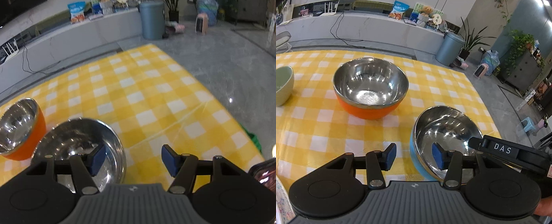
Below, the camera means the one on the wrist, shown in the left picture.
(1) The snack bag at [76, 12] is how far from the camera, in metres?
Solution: 1.274 metres
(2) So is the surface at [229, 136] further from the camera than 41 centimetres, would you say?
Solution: nope
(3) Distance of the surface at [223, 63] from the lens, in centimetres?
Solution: 104.6 centimetres
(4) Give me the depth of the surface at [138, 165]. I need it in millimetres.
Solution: 215 millimetres
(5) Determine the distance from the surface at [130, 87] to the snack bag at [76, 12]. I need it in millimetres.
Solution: 1547 millimetres
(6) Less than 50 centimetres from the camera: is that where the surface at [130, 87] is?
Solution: yep
